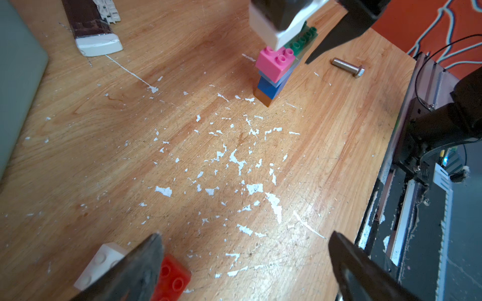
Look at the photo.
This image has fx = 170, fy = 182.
[request] Sideways move to line up with the loose red brick @ x=172, y=278, please. [meters]
[reply] Left 0.066 metres.
[request] Is the gripper going to be short of the partly built spoon @ x=272, y=76 even after moving 0.4 metres in the direction it points? (yes/no)
[reply] No.
[request] In the gripper's own frame, what is the left/right and up/down move toward the partly built spoon @ x=272, y=76, in meters?
[reply] Right 0.033 metres, then up 0.067 metres.
